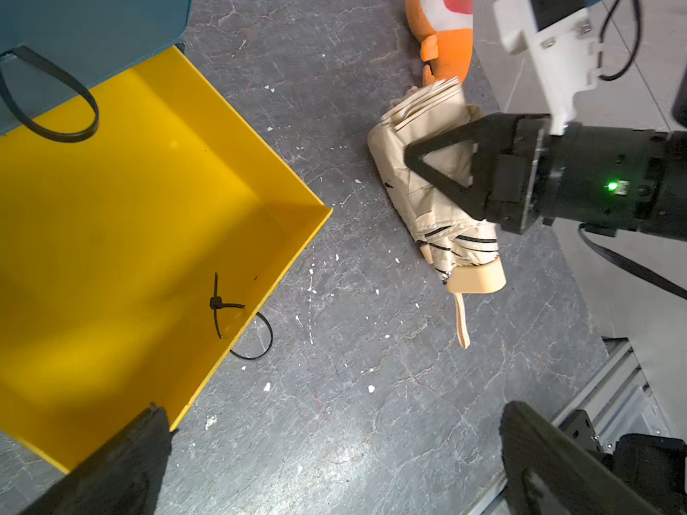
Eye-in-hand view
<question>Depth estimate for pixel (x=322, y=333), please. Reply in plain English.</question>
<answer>By my estimate, pixel (x=322, y=333) is 35.9 cm from the camera.</answer>
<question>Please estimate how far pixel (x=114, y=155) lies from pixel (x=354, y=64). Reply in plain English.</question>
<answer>The real-world distance between pixel (x=114, y=155) and pixel (x=354, y=64) is approximately 36.1 cm.</answer>
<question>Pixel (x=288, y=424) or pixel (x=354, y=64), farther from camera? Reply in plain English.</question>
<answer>For pixel (x=288, y=424) versus pixel (x=354, y=64), the deeper object is pixel (x=354, y=64).</answer>
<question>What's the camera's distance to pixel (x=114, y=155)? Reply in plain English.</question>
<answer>The depth of pixel (x=114, y=155) is 23.4 cm.</answer>
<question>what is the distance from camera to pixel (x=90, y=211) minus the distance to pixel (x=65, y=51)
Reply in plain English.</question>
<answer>Measured from the camera, pixel (x=90, y=211) sits behind pixel (x=65, y=51) by 8.5 cm.</answer>
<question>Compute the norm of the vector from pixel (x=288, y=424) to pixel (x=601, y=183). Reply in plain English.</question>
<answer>The distance separating pixel (x=288, y=424) and pixel (x=601, y=183) is roughly 29.5 cm.</answer>
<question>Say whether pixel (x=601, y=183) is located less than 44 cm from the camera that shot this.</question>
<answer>yes</answer>
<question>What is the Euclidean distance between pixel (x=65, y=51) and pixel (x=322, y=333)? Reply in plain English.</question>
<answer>The estimated distance from pixel (x=322, y=333) to pixel (x=65, y=51) is 28.6 cm.</answer>
